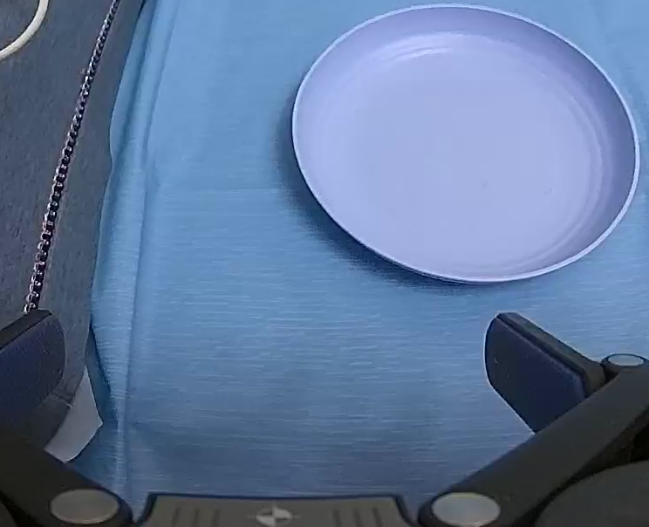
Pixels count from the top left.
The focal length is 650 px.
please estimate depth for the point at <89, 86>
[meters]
Looks like 0.357 m.
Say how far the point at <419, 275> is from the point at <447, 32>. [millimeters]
I'd say 171 mm.
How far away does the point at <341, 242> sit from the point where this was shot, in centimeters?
Estimated at 34.5 cm.
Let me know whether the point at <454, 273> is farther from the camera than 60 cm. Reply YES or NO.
NO.
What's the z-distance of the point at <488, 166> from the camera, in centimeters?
Maybe 36.1 cm.
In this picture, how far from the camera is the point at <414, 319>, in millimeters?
Its depth is about 324 mm.
